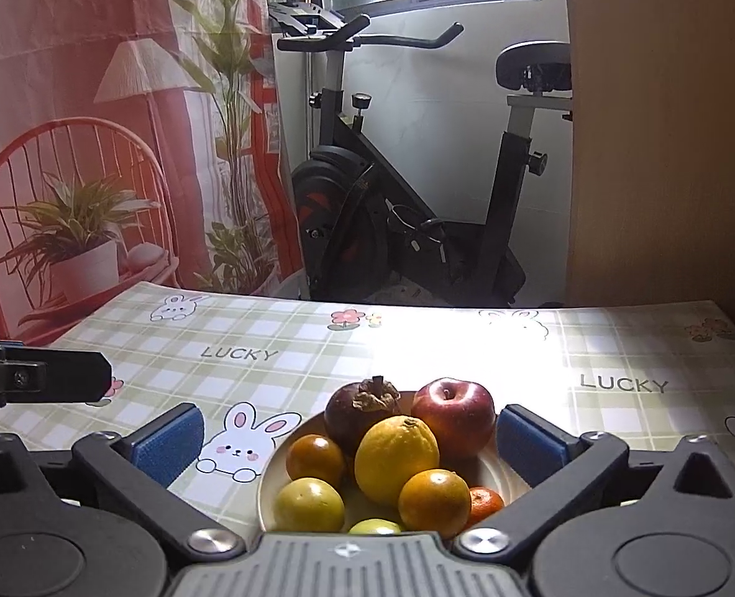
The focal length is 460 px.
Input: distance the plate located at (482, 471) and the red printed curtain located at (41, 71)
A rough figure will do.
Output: Roughly 35 in
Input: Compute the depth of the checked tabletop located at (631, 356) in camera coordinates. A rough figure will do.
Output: Roughly 17 in
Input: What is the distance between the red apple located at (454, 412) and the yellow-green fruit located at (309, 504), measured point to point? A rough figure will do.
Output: Roughly 4 in
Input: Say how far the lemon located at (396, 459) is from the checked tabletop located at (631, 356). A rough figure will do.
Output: Roughly 12 in
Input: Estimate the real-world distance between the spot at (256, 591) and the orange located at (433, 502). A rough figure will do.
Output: Roughly 8 in
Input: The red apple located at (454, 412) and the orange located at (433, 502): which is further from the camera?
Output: The red apple
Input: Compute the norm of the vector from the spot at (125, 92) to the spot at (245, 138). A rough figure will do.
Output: Roughly 16 in
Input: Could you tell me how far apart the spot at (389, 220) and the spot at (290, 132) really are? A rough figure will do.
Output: Roughly 25 in
